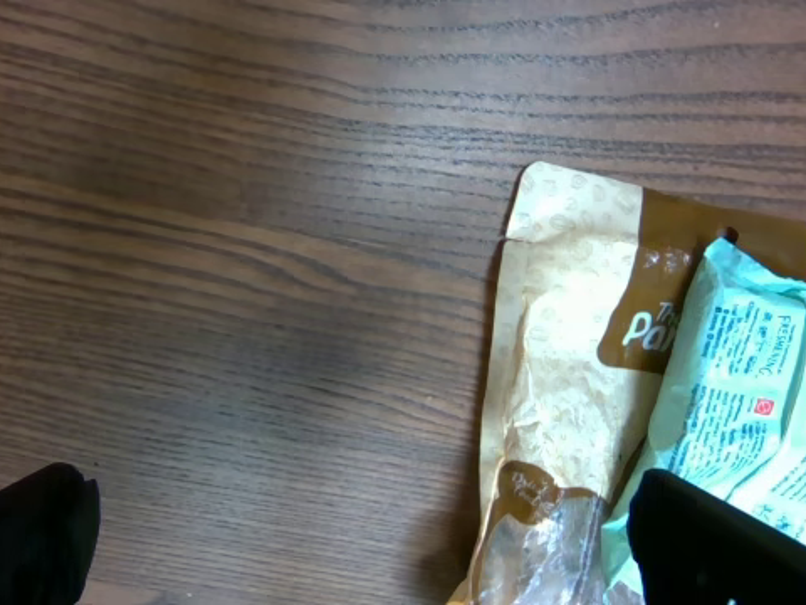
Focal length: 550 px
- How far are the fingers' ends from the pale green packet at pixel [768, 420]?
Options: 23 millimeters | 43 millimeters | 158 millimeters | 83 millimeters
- 158 millimeters
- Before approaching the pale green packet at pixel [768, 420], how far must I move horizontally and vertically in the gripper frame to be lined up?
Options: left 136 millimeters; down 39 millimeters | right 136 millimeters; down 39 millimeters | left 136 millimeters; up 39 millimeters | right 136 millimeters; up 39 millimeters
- right 136 millimeters; down 39 millimeters
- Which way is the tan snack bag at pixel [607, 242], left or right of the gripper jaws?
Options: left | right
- right
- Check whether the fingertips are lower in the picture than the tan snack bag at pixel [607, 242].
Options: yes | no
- yes
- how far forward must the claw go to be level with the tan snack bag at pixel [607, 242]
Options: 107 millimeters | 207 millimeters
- 107 millimeters
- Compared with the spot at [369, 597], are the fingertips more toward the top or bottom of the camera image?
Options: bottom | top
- top
